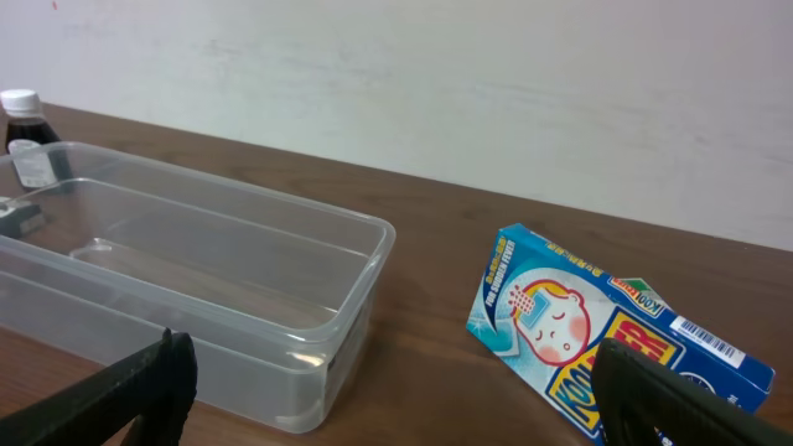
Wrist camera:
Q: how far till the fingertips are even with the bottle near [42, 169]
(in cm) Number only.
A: 24.2
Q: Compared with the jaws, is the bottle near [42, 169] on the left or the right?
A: left
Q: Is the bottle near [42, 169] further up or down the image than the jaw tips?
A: up
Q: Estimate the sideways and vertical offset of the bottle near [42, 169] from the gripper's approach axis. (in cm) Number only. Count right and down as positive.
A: [-29.0, 2.6]
